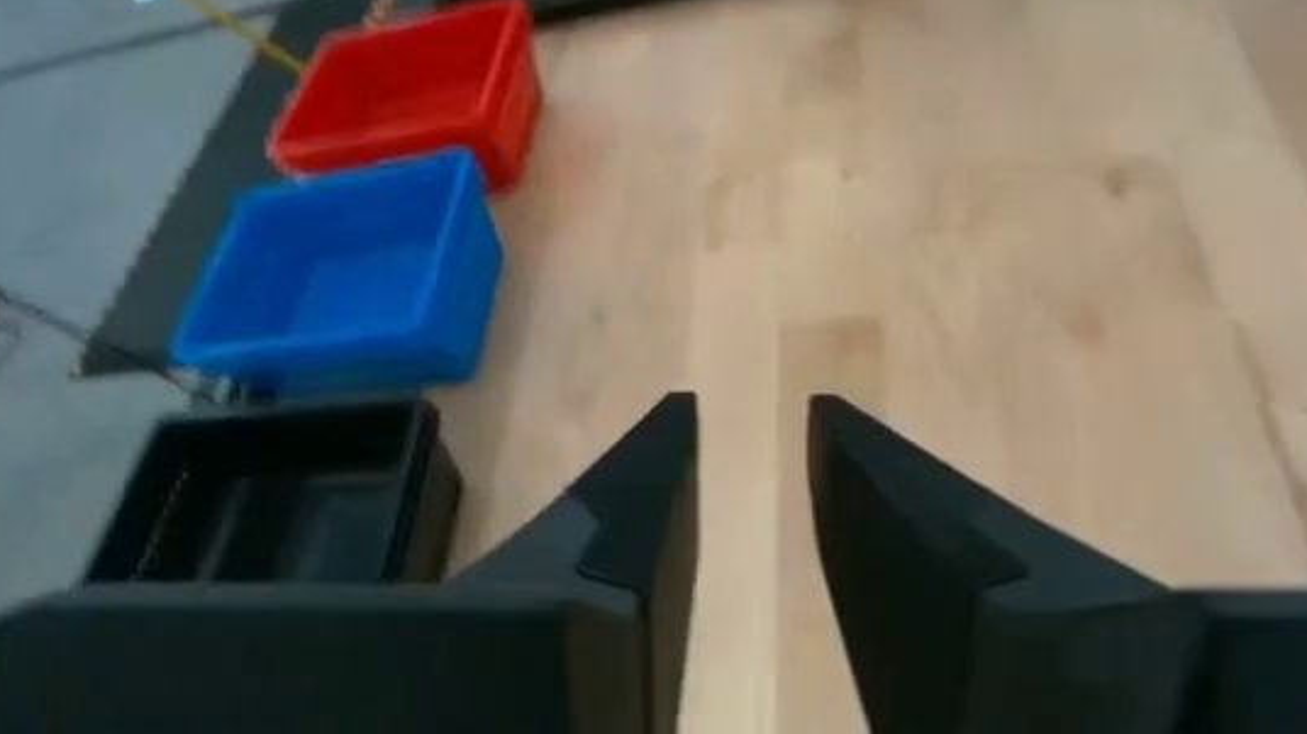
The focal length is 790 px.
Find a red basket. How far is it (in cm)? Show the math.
Pixel: (423, 84)
Opposite edges: (303, 77), (539, 95)
Size in the image = √((539 − 303)² + (95 − 77)²) = 237 px
Real size ≈ 15.9 cm
Depth = focal length × real size / size in the image = 790 × 15.9 / 237 = 53.0 cm
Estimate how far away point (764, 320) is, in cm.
39.2
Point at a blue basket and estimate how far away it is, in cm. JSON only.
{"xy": [347, 286], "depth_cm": 48.2}
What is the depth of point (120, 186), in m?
2.423
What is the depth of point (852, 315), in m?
0.379
